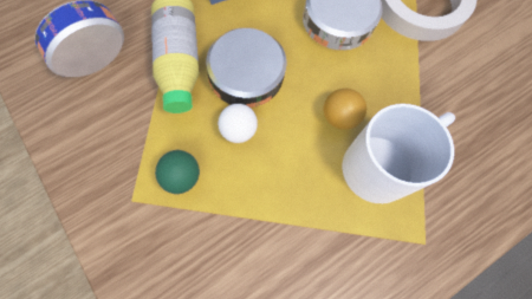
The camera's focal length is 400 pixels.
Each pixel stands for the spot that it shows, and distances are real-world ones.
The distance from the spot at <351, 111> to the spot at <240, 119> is 4 inches.
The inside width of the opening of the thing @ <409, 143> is 3 inches.
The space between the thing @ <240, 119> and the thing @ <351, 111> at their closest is 3 inches.
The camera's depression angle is 72°.
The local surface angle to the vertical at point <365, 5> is 90°.
